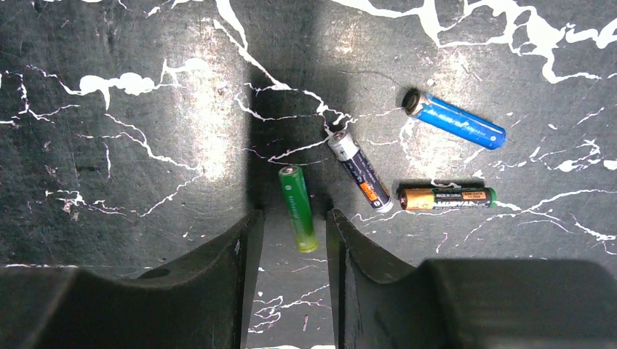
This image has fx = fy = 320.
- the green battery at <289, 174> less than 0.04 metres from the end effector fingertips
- Yes.
